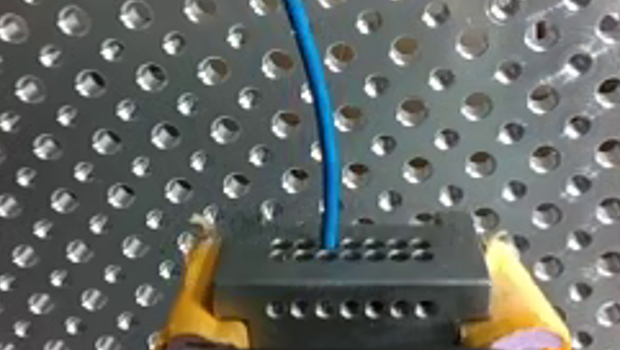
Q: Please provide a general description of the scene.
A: A dark grey rectangular block with rows of small holes is held between two yellowish gripper fingers at the bottom of the view. A blue wire extends from the top of the block towards the upper edge of the image. The background is a shiny metal surface covered with many round holes.
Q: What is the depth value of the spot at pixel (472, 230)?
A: 4.9 in
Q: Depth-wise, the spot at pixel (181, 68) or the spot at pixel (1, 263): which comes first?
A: the spot at pixel (181, 68)
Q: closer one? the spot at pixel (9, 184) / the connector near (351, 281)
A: the connector near (351, 281)
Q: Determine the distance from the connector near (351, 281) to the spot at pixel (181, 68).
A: 5.7 in
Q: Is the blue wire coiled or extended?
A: Extended, with a slight curve.
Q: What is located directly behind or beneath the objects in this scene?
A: A perforated metal surface.
